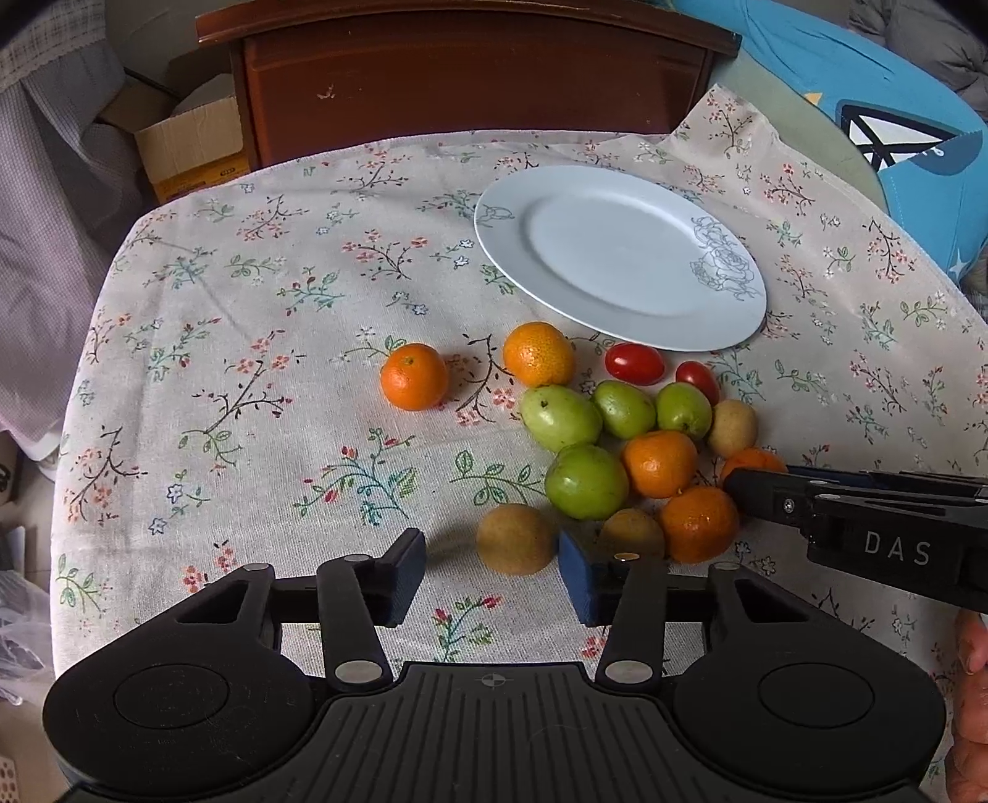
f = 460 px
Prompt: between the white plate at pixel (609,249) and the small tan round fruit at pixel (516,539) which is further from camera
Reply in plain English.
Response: Between the white plate at pixel (609,249) and the small tan round fruit at pixel (516,539), the one lying at greater depth is the white plate.

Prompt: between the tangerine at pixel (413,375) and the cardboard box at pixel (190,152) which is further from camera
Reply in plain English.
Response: Between the tangerine at pixel (413,375) and the cardboard box at pixel (190,152), the one lying at greater depth is the cardboard box.

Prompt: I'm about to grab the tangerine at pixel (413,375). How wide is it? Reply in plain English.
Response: Edge to edge, the tangerine at pixel (413,375) spans 0.029 m.

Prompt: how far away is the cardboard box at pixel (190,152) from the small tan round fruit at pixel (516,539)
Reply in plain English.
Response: The straight-line distance between the small tan round fruit at pixel (516,539) and the cardboard box at pixel (190,152) is 0.508 m.

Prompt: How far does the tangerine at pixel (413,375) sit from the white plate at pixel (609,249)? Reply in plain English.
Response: The segment joining the white plate at pixel (609,249) and the tangerine at pixel (413,375) has a length of 0.173 m.

